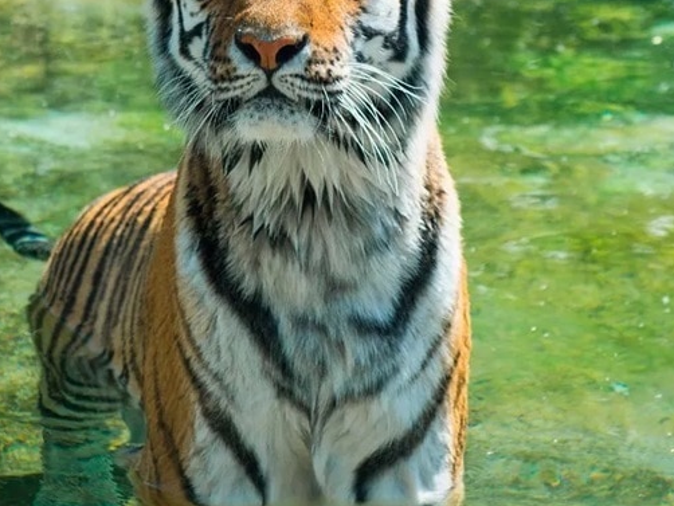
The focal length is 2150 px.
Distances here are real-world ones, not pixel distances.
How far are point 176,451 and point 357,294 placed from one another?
414 millimetres

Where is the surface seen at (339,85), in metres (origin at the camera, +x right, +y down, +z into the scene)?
(0.00, -0.27, 3.49)

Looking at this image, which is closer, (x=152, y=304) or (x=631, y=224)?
(x=152, y=304)

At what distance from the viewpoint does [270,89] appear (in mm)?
3471

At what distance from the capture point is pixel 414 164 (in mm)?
3675

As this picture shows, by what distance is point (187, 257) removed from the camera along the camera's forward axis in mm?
3712

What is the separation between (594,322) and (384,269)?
5.83ft

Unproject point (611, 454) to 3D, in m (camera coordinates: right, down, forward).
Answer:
(0.58, 0.43, 4.60)

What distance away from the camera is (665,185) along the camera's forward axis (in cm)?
625

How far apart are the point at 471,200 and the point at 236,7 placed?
264 centimetres

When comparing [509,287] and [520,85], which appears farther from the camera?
[520,85]

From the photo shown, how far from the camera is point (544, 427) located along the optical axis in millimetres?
4737

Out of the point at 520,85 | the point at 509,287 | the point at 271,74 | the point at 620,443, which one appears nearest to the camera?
the point at 271,74

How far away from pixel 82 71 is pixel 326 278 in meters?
3.94

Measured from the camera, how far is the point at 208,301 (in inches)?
143

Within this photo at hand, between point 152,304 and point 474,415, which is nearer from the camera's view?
point 152,304

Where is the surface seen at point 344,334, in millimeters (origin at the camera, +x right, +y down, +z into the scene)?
(12, 135, 3568)

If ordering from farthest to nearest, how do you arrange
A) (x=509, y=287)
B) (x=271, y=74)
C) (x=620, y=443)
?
(x=509, y=287) > (x=620, y=443) > (x=271, y=74)

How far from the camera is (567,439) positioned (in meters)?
4.68

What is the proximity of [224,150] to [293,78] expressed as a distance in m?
0.23

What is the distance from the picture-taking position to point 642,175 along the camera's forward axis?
635 centimetres

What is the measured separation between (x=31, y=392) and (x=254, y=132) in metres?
1.63

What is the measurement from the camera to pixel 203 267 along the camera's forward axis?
12.0 feet
